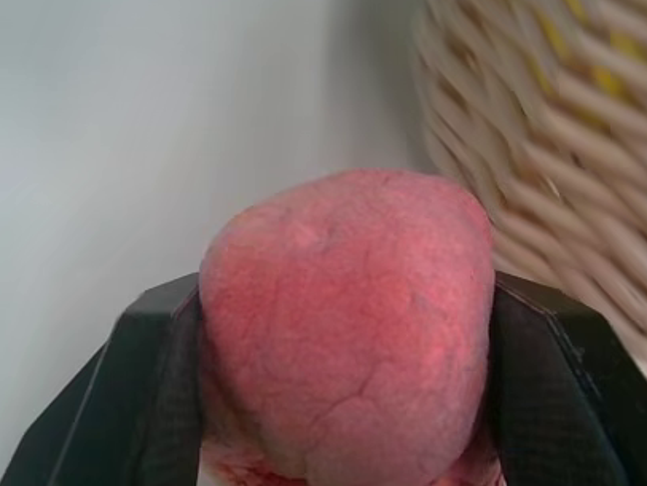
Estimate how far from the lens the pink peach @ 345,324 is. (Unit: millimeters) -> 74mm.
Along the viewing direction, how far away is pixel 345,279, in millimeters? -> 76mm.
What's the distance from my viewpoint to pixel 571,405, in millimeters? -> 65mm.
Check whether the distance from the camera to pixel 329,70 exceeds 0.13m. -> Yes.
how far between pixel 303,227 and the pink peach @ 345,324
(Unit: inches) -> 0.6in.
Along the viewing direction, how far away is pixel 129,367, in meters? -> 0.066m.
